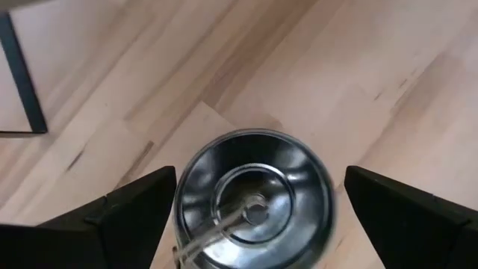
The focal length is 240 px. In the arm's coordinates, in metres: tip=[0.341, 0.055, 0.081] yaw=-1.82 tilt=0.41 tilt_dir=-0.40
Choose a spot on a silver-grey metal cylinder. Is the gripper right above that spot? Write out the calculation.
Silver-grey metal cylinder: pixel (254, 198)
Where the gripper would land: (262, 178)
Error right in the picture: about -0.004 m
Error up in the picture: about -0.009 m
Picture right, in the arm's axes = (cos(yaw), sin(yaw)) = (cos(-1.82), sin(-1.82)) = (-0.247, -0.969)
Picture up, in the arm's axes = (-sin(yaw), cos(yaw)) = (0.969, -0.247)
Move = error right * picture right + error up * picture up = -0.004 * (-0.247, -0.969) + (-0.009) * (0.969, -0.247) = (-0.008, 0.006) m
New position = tip + move = (0.341, 0.055) + (-0.008, 0.006) = (0.333, 0.061) m
Distance to move = sqrt((-0.008)^2 + 0.006^2) = 0.010 m
Lined up (within 0.02 m)? 0.010 < 0.02, so yes
